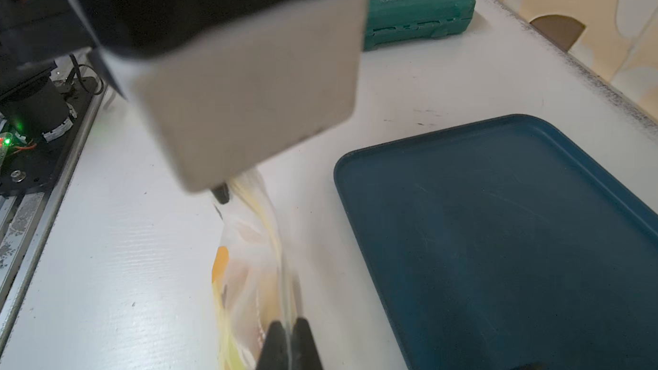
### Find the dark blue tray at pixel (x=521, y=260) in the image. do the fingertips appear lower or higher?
lower

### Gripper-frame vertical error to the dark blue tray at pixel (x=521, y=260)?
down 10.9 cm

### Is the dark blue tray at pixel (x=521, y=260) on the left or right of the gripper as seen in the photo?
right

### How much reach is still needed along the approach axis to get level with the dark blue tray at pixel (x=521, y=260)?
~14.9 cm

